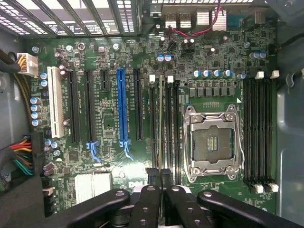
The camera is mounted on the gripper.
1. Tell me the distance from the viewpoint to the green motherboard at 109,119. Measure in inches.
9.6
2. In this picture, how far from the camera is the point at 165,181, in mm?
127
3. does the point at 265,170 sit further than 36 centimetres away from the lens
Nope.
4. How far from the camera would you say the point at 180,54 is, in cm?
24.3
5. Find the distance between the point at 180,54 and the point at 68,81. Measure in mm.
145
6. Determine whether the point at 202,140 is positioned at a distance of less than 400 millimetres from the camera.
Yep.
